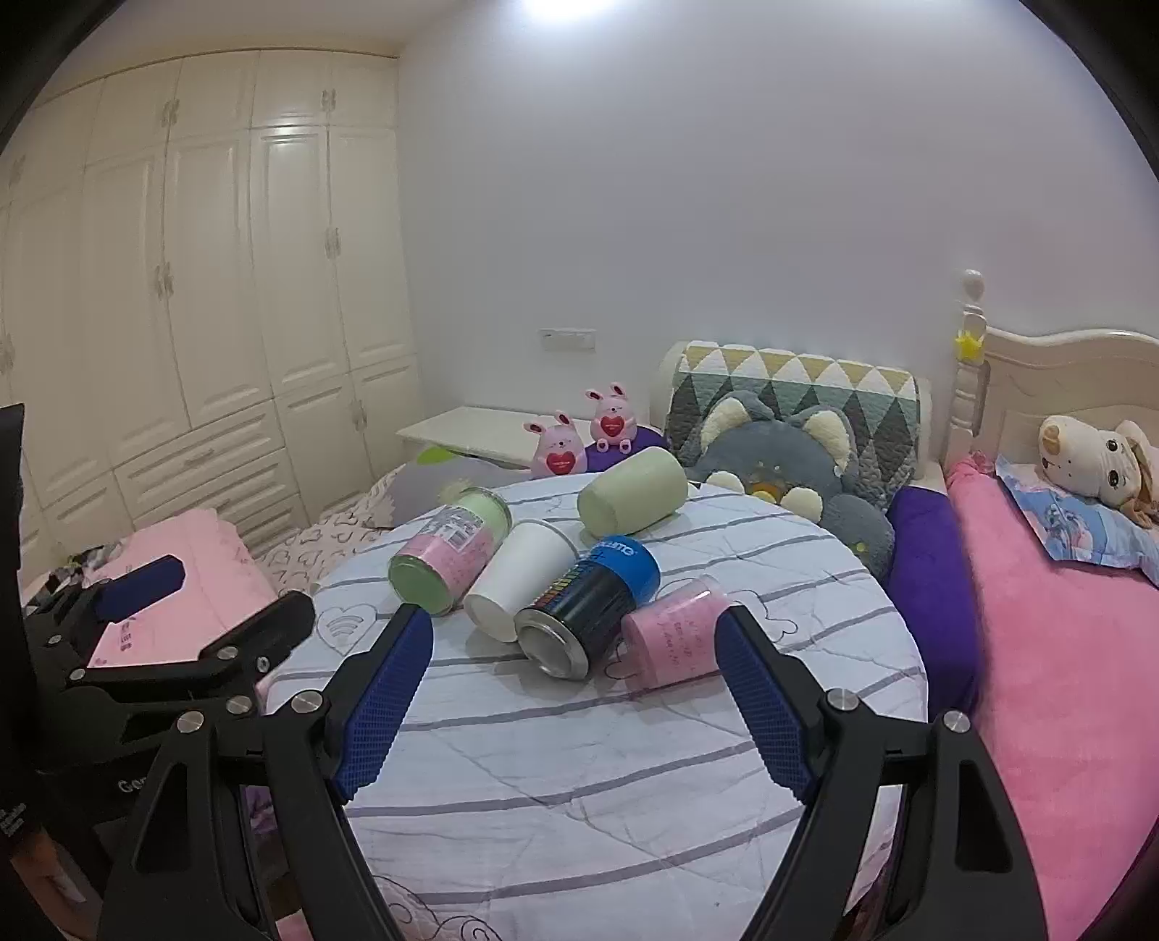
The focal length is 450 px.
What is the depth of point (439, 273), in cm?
175.4
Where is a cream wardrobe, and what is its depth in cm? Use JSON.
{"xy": [207, 338], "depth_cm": 122.6}
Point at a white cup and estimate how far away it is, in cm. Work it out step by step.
Location: (537, 554)
Edge pixels: (480, 629), (556, 528)
Apparent size = √((556 − 480)² + (629 − 528)²) = 126 px
Real size ≈ 10.3 cm
Depth = focal length × real size ÷ apparent size = 450 × 10.3 ÷ 126 = 36.8 cm
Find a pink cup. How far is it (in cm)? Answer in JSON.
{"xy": [670, 635], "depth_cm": 26.9}
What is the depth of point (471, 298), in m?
1.707
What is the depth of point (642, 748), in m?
0.241
